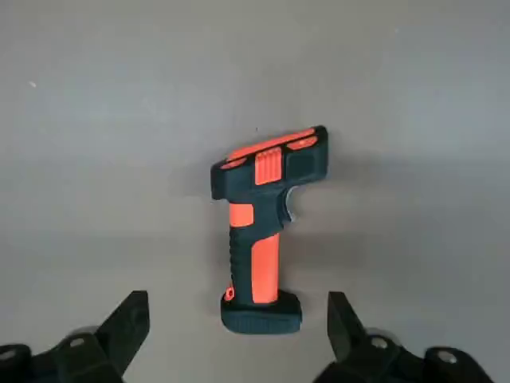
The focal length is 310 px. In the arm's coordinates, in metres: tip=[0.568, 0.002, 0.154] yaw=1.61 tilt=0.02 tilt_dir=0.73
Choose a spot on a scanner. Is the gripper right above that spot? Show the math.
Scanner: pixel (264, 267)
Going straight down, the gripper lands at: (246, 237)
Offset right in the image ≈ 0.015 m
Offset up in the image ≈ -0.030 m
Image right, in the arm's axes = (cos(yaw), sin(yaw)) = (cos(1.61), sin(1.61)) = (-0.039, 0.999)
Image up, in the arm's axes = (-sin(yaw), cos(yaw)) = (-0.999, -0.039)
Move = offset right · image right + offset up · image up = 0.015 · (-0.039, 0.999) + (-0.030) · (-0.999, -0.039) = (0.029, 0.016) m
Goal = tip + move = (0.568, 0.002) + (0.029, 0.016) = (0.597, 0.018) m
Distance to move = √(0.029² + 0.016²) = 0.033 m
Lined up (within 0.02 m)? 0.033 ≥ 0.02, so no
